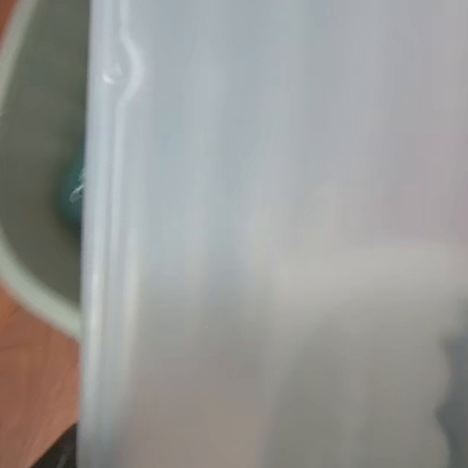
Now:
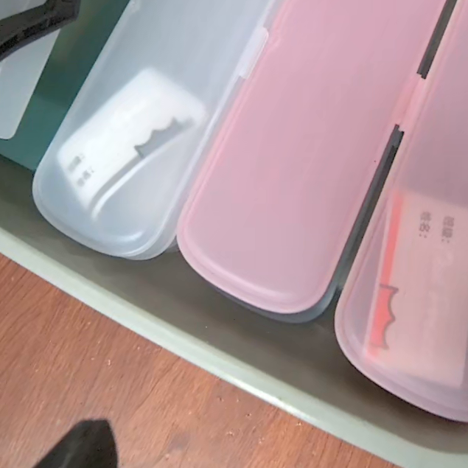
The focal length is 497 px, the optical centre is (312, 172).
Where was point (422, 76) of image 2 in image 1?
out of view
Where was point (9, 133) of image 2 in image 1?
moved
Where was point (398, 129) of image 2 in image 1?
out of view
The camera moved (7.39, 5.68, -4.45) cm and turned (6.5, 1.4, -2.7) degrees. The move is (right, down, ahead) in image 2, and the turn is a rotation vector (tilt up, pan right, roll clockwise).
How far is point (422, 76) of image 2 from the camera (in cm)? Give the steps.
Same point in image 1: out of view, so can't triangulate
Depth by eye ≈ 23.2 cm
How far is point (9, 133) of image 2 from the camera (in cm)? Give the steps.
Same point in image 1: it moved, so can't triangulate
Depth by eye ≈ 24.3 cm
